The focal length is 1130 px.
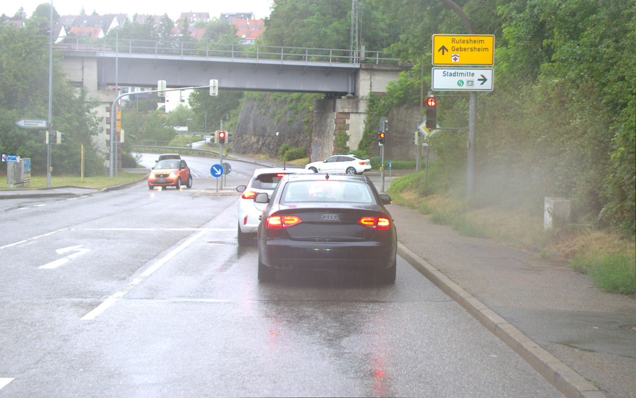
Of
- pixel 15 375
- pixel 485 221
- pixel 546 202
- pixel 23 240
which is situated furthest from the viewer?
pixel 485 221

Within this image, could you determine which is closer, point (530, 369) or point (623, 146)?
point (530, 369)

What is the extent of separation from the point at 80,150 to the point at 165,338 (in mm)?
63791

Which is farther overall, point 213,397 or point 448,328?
point 448,328

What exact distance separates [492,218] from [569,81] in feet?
14.1

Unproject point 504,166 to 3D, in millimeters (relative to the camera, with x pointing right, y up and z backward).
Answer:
(4989, 733, -30070)

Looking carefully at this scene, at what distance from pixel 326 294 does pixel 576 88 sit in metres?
9.40

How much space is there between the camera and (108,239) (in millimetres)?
20554

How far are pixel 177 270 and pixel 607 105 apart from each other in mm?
8211

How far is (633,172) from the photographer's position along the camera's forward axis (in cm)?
1689

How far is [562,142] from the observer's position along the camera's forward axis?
72.1ft

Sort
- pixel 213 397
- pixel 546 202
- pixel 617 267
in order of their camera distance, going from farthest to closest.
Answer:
1. pixel 546 202
2. pixel 617 267
3. pixel 213 397

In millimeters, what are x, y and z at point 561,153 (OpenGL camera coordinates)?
(4631, 786, -21424)

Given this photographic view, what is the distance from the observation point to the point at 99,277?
46.9ft

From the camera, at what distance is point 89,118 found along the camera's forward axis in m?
74.8

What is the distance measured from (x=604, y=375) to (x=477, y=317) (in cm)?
338

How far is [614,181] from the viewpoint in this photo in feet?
59.5

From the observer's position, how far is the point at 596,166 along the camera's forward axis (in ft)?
64.4

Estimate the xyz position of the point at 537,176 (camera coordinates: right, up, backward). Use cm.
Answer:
(487, 39, -2494)

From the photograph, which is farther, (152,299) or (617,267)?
(617,267)

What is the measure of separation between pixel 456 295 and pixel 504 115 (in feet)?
56.8

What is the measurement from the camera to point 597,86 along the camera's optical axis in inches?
761

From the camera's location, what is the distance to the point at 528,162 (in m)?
26.6
